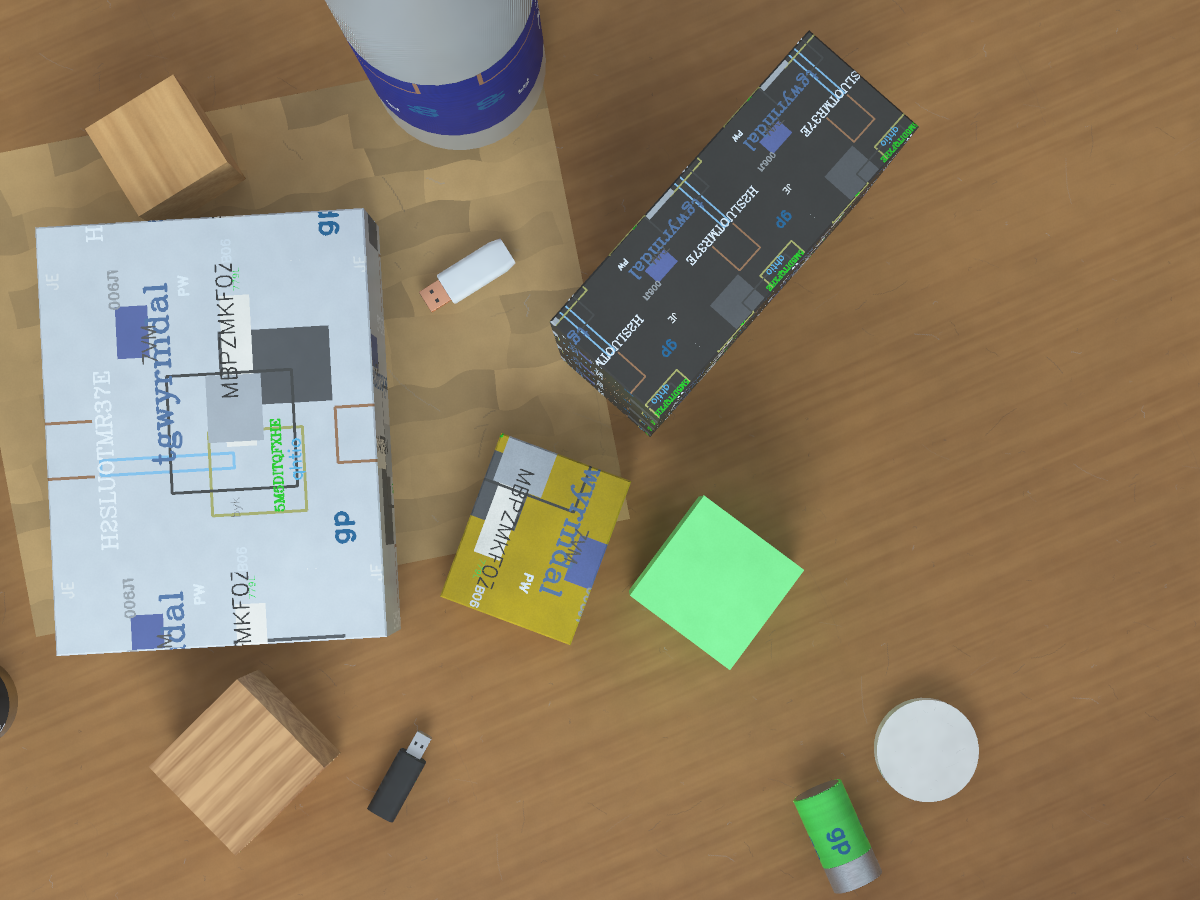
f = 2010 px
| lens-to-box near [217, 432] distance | 95 cm |
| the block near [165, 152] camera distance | 97 cm |
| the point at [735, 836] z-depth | 101 cm |
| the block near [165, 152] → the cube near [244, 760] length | 29 cm |
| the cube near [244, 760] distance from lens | 95 cm |
